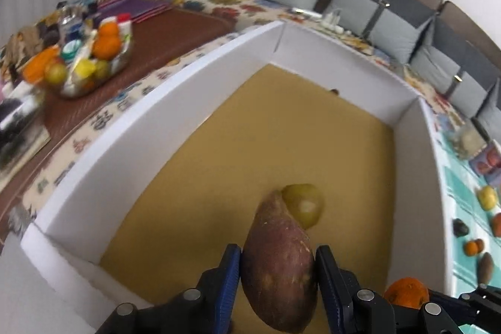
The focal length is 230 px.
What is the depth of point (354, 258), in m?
0.249
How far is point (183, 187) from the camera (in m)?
0.228
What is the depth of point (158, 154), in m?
0.209
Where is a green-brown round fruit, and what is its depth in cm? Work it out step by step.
Pixel: (303, 199)
Edge pixels: (296, 184), (315, 223)
Span in the image = √((315 − 296)² + (223 − 184)²) = 43 px
True span ≈ 4.4 cm
Depth = focal length × true span / span in the image = 230 × 4.4 / 43 = 23.5 cm
